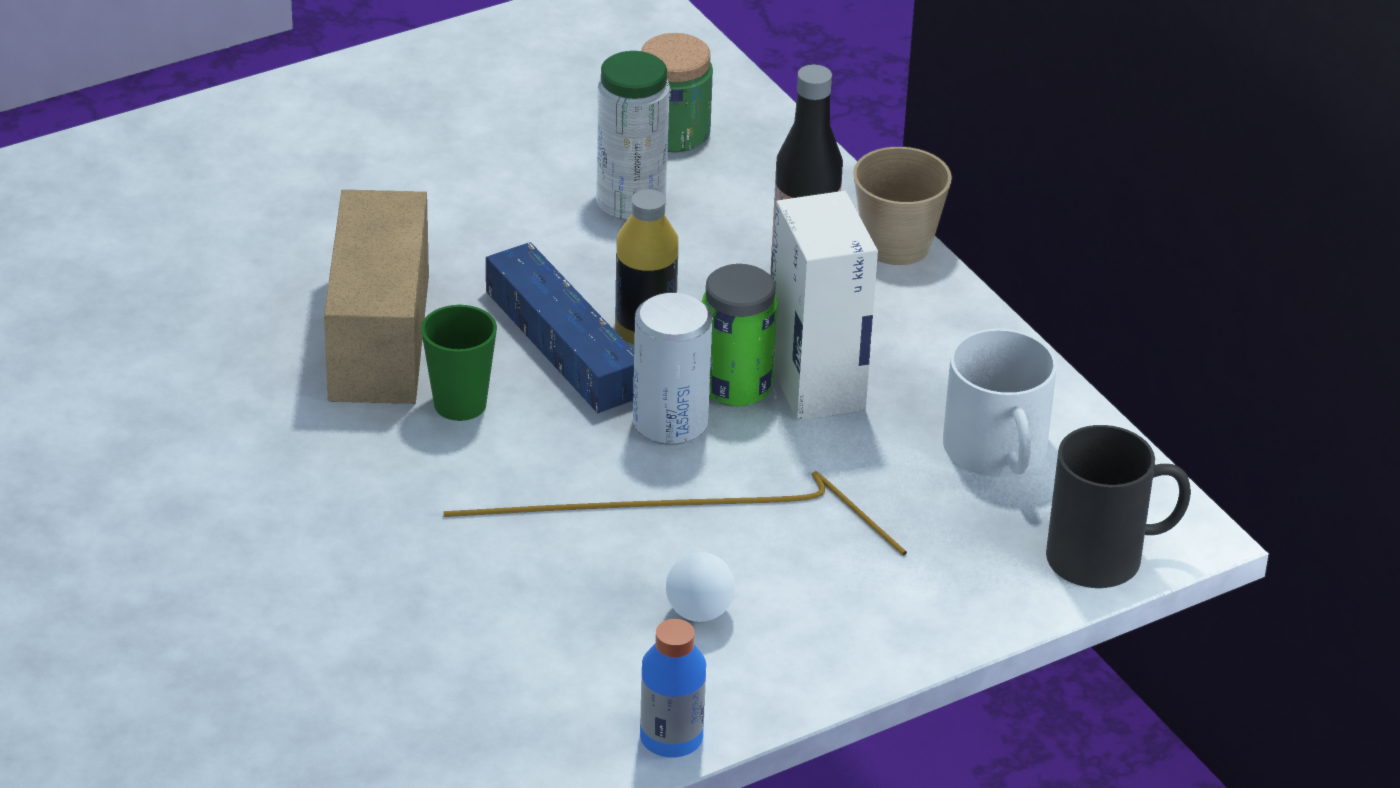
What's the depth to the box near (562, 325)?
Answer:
10.4 ft
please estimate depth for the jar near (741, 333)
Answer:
10.1 ft
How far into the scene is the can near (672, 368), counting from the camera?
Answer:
10.0 ft
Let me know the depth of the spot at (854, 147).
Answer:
15.8 ft
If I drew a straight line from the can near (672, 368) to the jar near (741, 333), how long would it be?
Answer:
0.3 ft
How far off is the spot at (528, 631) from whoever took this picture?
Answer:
9.6 ft
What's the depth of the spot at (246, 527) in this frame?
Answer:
9.9 ft
